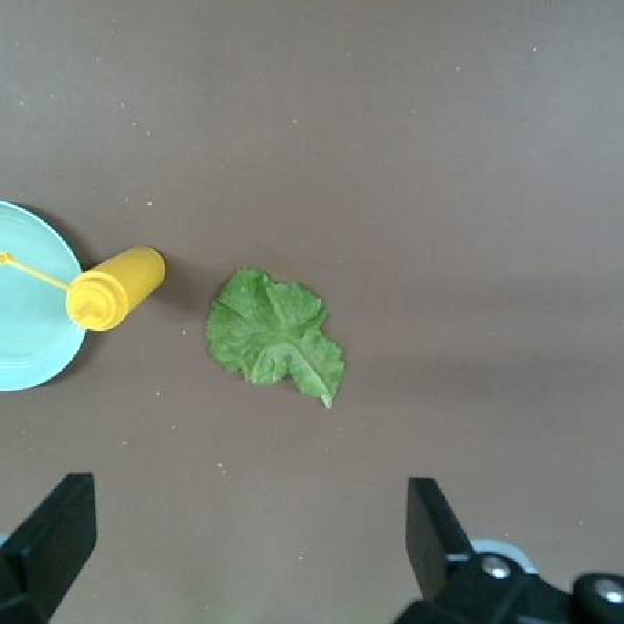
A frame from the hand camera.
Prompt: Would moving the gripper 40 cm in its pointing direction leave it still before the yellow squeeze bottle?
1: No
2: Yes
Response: 1

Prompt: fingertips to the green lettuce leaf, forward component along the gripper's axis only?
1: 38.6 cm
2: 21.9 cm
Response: 1

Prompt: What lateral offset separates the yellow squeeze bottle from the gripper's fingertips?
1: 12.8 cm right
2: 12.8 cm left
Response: 2

